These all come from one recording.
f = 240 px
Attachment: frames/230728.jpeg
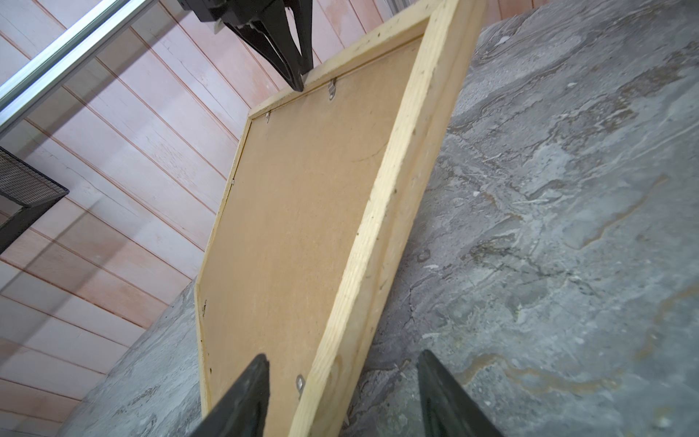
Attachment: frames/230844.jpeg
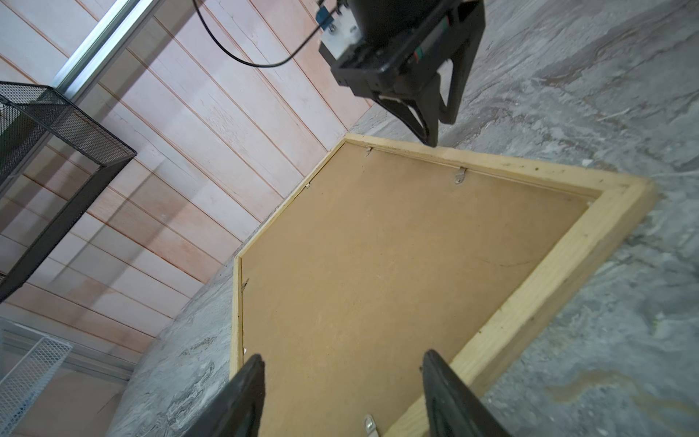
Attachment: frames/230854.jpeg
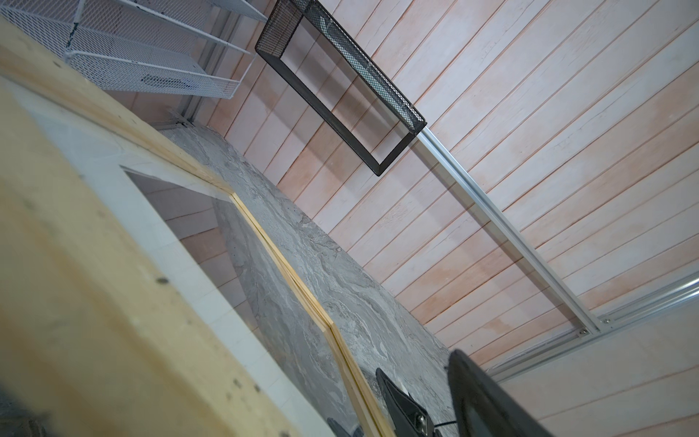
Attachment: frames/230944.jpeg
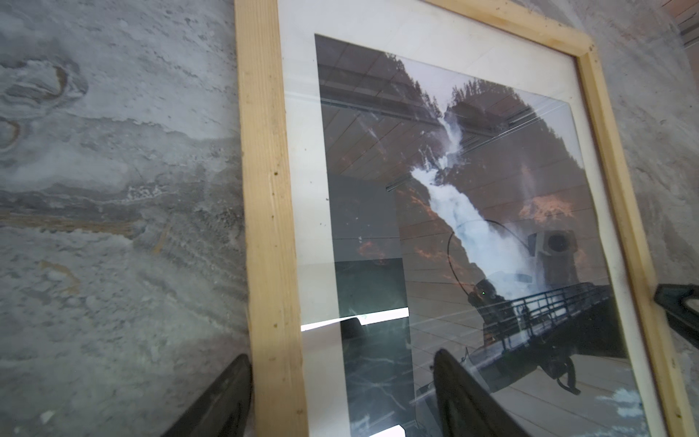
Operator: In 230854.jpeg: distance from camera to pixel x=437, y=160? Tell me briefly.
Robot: Estimated at 62.7 centimeters.
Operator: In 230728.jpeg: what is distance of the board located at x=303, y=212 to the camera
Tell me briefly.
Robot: The camera is 19.0 centimeters from the board located at x=303, y=212.
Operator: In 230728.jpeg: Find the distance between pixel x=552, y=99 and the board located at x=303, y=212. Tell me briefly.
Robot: 26.9 centimeters
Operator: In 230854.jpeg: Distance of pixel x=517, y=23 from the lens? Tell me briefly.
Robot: Looks like 50.7 centimeters.
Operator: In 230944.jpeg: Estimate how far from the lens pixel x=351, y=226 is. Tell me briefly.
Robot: Its depth is about 13.1 centimeters.
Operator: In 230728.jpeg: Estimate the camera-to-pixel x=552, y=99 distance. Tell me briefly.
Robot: Looks like 24.4 centimeters.
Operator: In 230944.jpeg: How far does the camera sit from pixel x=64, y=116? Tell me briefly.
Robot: It's about 10.2 centimeters away.
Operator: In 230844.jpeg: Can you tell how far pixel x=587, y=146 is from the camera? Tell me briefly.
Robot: Looks like 18.3 centimeters.
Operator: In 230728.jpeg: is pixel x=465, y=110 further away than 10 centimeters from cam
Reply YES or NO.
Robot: YES
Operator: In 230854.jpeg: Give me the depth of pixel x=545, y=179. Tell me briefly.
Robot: Somewhere near 60.3 centimeters.
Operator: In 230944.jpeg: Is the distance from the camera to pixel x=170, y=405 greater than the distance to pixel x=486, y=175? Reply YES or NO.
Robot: NO
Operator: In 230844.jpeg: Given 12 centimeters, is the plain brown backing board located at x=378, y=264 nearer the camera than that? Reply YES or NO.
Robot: NO
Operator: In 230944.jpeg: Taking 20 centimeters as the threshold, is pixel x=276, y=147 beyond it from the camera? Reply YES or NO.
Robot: NO
